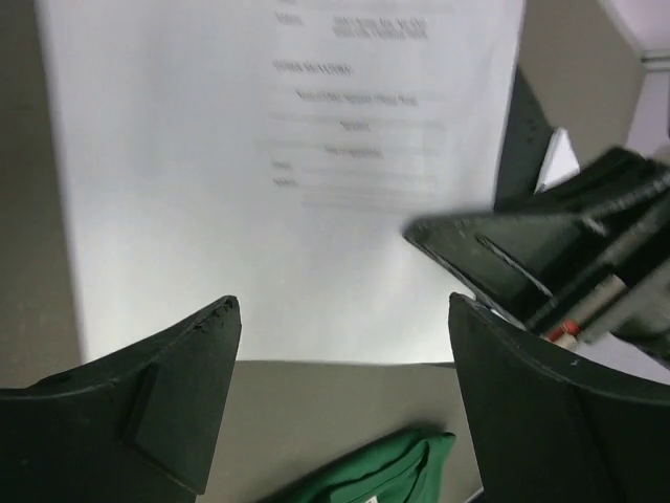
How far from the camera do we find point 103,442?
0.066 metres

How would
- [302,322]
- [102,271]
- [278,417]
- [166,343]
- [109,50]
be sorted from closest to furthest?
[166,343] → [109,50] → [102,271] → [302,322] → [278,417]

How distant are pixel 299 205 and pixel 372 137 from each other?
0.050 meters

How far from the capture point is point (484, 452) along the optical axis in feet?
0.363

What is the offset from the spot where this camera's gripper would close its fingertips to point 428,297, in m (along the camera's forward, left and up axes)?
(0.081, -0.049, -0.006)

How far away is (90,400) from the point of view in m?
0.063

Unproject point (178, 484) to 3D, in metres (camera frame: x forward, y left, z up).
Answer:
(0.095, 0.038, -0.054)

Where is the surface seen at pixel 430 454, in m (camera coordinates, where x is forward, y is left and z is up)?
(0.433, -0.096, -0.215)

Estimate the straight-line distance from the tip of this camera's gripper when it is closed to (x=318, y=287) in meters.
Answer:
0.080

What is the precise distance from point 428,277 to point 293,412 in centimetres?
15.8

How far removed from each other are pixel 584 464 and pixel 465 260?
15.2 centimetres

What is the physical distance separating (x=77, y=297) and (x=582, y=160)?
637mm

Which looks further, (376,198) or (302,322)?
(302,322)

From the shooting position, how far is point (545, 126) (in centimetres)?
47.1

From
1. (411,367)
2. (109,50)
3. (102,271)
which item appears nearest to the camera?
(109,50)

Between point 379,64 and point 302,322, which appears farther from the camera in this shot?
point 302,322

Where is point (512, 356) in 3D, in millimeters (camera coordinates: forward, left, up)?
(91, -39, -23)

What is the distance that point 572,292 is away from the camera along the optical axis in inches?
7.75

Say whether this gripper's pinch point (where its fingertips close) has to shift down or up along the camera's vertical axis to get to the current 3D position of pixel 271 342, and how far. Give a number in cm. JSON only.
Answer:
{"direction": "down", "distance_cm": 3.5}

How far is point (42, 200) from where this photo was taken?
17.0cm

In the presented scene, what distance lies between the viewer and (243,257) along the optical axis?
223 millimetres

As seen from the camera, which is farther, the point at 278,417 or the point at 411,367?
the point at 411,367

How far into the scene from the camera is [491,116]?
0.199 m

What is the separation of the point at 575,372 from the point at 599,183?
163 mm

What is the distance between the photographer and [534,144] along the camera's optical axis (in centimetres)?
46.3

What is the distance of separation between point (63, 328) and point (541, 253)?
0.762ft

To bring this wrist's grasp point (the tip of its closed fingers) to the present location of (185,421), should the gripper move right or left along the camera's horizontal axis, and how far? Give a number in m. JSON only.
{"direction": "left", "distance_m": 0.039}
